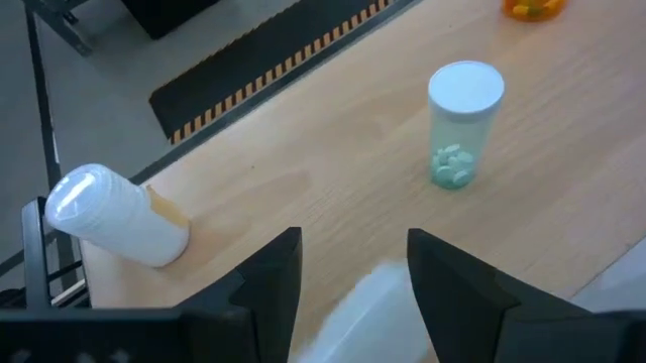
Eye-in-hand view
### If the end effector travels 0.62 inches straight along where it's pointed, does it stop short of the white bottle at x=112, y=216? (yes/no)
yes

### Relative to the hand, does the white bottle at x=112, y=216 fall on the left or right?
left

